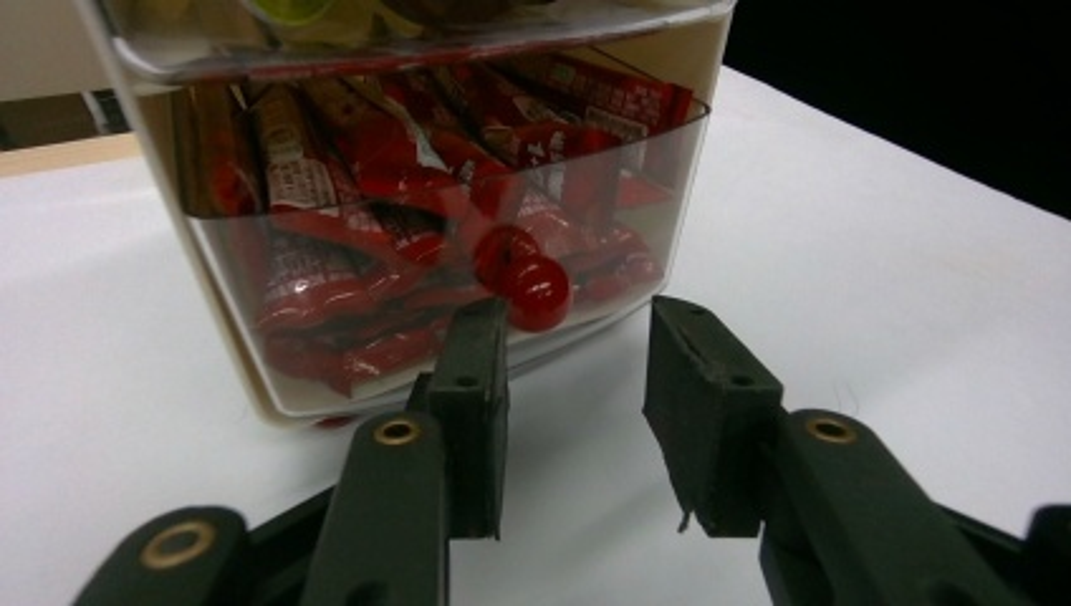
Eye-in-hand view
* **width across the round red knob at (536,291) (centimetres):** 1.2
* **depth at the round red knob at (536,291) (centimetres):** 10.1
